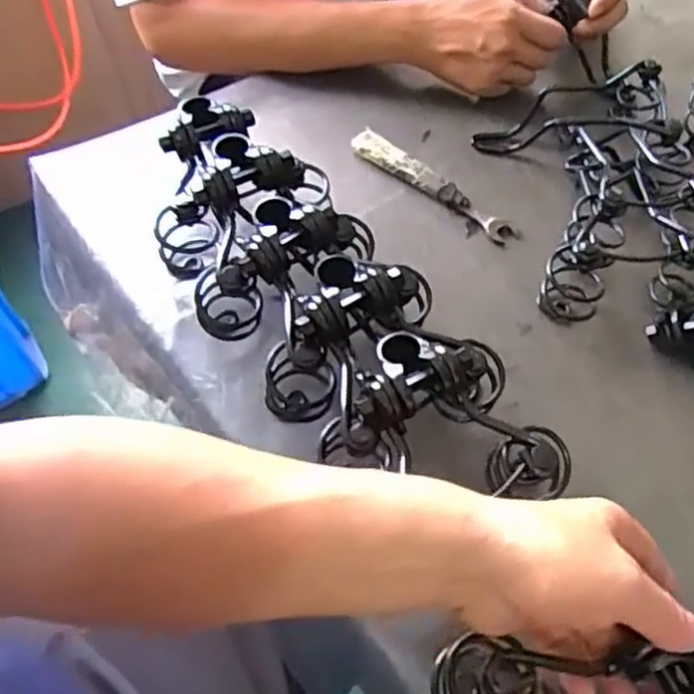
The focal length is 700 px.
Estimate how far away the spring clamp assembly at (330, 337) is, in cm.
44.7
